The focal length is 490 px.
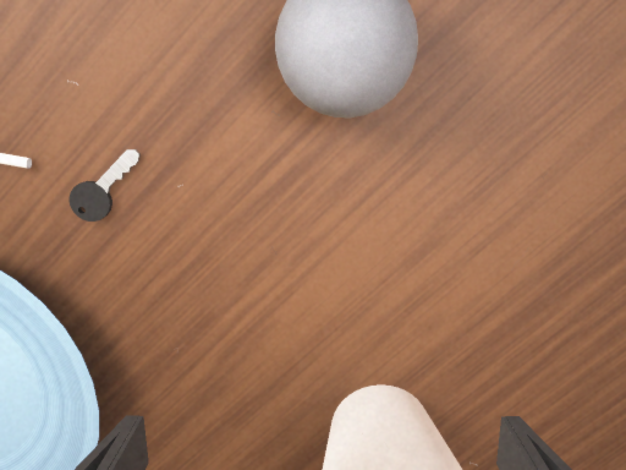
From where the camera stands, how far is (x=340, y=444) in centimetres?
25.7

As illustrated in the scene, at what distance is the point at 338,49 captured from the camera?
7.51 inches

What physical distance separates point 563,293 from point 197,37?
0.246 metres

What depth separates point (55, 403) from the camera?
0.298 m

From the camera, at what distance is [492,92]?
0.835ft

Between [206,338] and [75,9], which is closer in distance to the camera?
[75,9]

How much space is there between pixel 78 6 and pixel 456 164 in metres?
0.210

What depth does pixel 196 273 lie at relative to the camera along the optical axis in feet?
0.930

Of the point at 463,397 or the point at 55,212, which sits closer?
the point at 55,212

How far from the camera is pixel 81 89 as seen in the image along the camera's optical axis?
25.6 centimetres

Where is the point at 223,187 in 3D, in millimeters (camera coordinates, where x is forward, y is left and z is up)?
(270, 49, 26)

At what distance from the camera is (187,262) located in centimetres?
28.2

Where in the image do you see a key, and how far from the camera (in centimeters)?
(100, 190), 26.7 centimeters

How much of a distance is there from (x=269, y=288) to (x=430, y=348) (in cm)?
10.3

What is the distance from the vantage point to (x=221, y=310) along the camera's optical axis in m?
0.290

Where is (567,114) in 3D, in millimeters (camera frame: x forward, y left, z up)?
(257, -133, 63)

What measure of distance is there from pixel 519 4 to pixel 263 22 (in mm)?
127

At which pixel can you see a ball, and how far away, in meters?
[346, 53], 0.191 meters

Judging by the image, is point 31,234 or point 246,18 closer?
point 246,18
